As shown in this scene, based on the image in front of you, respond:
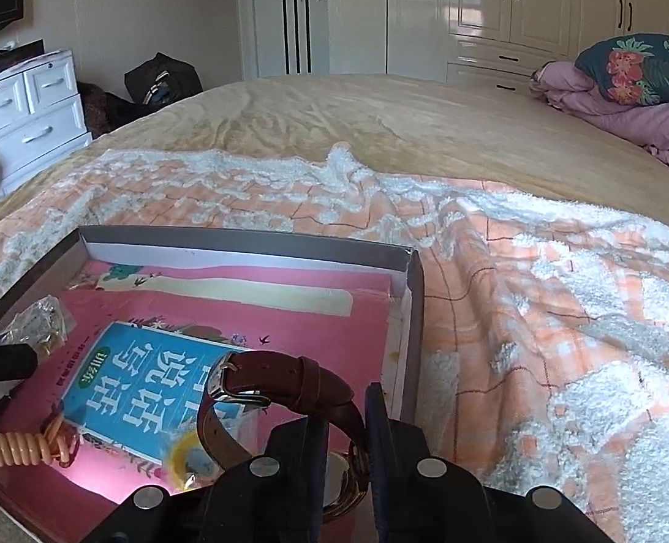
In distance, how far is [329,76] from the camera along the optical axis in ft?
4.468

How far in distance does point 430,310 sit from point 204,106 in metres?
0.936

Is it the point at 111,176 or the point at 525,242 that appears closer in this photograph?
the point at 525,242

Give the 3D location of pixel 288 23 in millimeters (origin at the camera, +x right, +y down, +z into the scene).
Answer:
(-404, -2139, 2706)

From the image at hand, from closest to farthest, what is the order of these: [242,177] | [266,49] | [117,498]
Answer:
1. [117,498]
2. [242,177]
3. [266,49]

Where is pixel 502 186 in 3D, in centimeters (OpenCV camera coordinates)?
(19.6, -10.3, 40.3)

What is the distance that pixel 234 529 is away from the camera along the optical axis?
5.2 cm

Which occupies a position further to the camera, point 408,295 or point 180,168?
point 180,168

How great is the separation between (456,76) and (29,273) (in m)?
2.527

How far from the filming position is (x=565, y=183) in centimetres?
45.3

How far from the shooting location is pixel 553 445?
143 mm

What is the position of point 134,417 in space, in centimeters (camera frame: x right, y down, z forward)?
(-11.0, 7.7, 17.3)

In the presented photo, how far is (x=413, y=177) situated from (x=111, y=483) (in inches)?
16.28

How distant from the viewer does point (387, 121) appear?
27.12 inches

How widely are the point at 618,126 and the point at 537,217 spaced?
93.7 centimetres

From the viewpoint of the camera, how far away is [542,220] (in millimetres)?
340

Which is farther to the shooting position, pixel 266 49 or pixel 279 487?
pixel 266 49

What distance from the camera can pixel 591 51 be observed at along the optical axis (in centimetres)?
80.8

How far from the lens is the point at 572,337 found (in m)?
0.199

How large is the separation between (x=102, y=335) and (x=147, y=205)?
22.0 centimetres

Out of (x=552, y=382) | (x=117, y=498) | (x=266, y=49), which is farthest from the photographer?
(x=266, y=49)

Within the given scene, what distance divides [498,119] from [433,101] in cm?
20.0

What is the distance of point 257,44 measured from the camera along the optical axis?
9.477 feet
